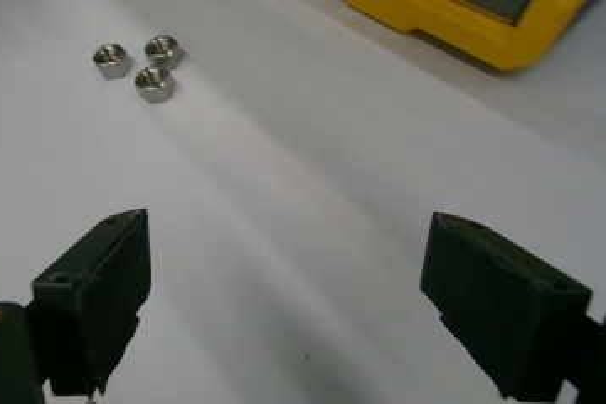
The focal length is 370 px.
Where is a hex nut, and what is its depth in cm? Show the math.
Location: (155, 79)
Endpoints: (140, 91), (170, 76)
Apparent span = sqrt((170 - 140)**2 + (91 - 76)**2) = 34 px
Real span ~ 2.1 cm
Depth = focal length * real span / apparent span = 370 * 2.1 / 34 = 22.9 cm
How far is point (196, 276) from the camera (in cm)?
17.5
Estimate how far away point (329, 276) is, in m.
0.167
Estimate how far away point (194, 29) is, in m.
0.268
